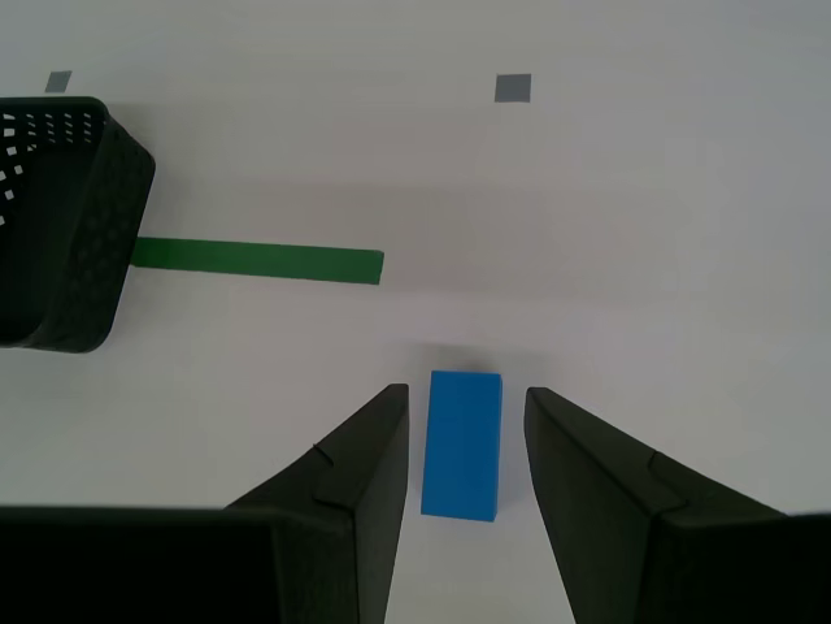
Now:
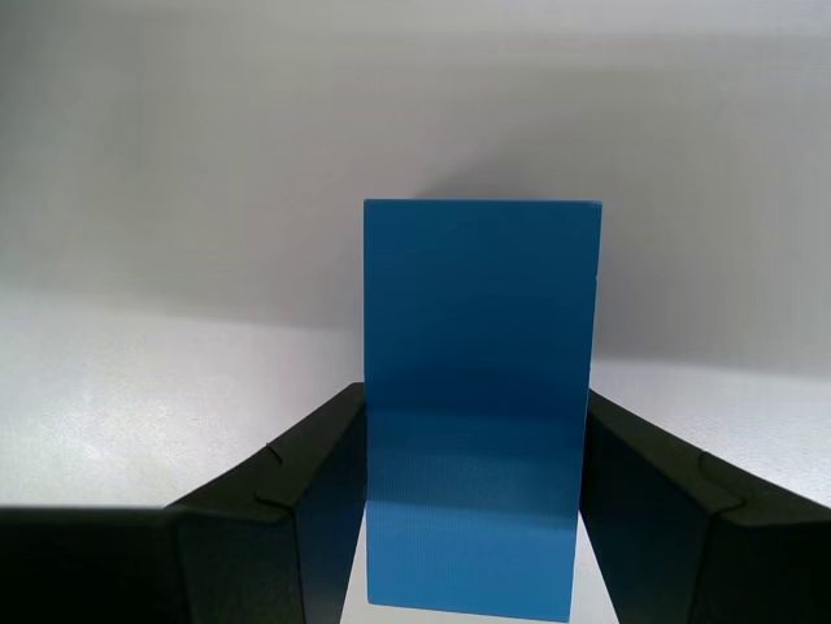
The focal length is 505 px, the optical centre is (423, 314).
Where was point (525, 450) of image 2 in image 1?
[486, 443]
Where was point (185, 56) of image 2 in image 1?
[374, 313]
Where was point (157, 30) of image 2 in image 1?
[365, 304]
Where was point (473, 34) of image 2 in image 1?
[478, 315]
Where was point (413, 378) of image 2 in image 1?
[451, 417]
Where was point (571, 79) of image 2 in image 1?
[512, 332]
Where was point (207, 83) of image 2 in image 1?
[380, 323]
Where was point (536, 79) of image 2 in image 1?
[500, 331]
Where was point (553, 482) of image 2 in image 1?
[495, 455]
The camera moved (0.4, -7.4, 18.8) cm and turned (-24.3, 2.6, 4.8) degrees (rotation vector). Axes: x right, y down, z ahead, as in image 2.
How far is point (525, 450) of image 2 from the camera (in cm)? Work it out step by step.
Same point in image 1: (486, 443)
Lens distortion: small
Without the rotation = (486, 443) rotated by (24.3, -2.6, -4.8) degrees = (463, 221)
Shift in y = 221 - 450 = -229 px
Pixels from centre = 221 - 314 = -93 px
Depth = (focal length * move down - pixels from centre * move ahead) / shift = (505 * (-7.4) - (-93) * 18.8) / (-229) = (-3737 - (-1748.4)) / (-229) = -1988.6 / (-229) = 8.7 cm
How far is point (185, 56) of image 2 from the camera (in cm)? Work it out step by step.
Same point in image 1: (374, 313)
Lens distortion: small
Without the rotation = (374, 313) rotated by (24.3, -2.6, -4.8) degrees = (335, 90)
Shift in x = 335 - 185 = 150 px
Pixels from centre = 335 - 423 = -88 px
Depth = (focal length * move right - pixels from centre * move ahead) / shift = (505 * 0.4 - (-88) * 18.8) / 150 = (202 - (-1654.4)) / 150 = 1856.4 / 150 = 12.4 cm
